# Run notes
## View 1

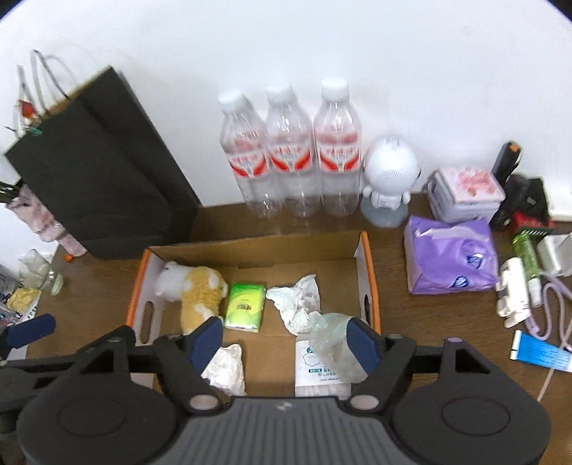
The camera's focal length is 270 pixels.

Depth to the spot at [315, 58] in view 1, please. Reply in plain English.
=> The estimated depth of the spot at [315, 58] in view 1 from the camera is 28.2 centimeters.
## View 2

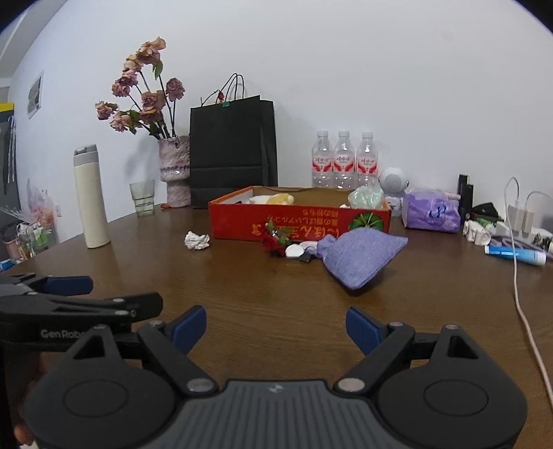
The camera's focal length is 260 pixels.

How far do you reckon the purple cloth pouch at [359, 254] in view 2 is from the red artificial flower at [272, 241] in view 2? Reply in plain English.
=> Between the purple cloth pouch at [359, 254] in view 2 and the red artificial flower at [272, 241] in view 2, the distance is 14.0 centimeters.
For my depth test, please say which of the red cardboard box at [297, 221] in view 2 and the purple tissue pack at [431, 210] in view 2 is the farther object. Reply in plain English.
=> Seen from the camera, of the red cardboard box at [297, 221] in view 2 and the purple tissue pack at [431, 210] in view 2 the further one is the purple tissue pack.
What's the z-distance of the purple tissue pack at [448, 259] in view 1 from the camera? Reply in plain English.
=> The photo places the purple tissue pack at [448, 259] in view 1 at a depth of 31.3 centimeters.
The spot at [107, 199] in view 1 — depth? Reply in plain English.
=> The estimated depth of the spot at [107, 199] in view 1 from the camera is 34.2 centimeters.
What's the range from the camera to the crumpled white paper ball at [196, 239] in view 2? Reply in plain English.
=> The depth of the crumpled white paper ball at [196, 239] in view 2 is 42.9 centimeters.
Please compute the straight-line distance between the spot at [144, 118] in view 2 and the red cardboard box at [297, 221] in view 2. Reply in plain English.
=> The red cardboard box at [297, 221] in view 2 lies at a distance from the spot at [144, 118] in view 2 of about 58.9 centimeters.
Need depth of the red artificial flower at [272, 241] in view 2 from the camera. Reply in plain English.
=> The photo places the red artificial flower at [272, 241] in view 2 at a depth of 38.5 centimeters.
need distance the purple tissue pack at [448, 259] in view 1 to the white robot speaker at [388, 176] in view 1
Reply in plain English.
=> From the purple tissue pack at [448, 259] in view 1 to the white robot speaker at [388, 176] in view 1 it is 13.6 centimeters.
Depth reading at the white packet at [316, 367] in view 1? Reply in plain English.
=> In camera coordinates, the white packet at [316, 367] in view 1 has a depth of 27.9 centimeters.
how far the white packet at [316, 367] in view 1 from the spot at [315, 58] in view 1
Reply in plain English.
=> A straight line from the white packet at [316, 367] in view 1 to the spot at [315, 58] in view 1 would be 36.3 centimeters long.
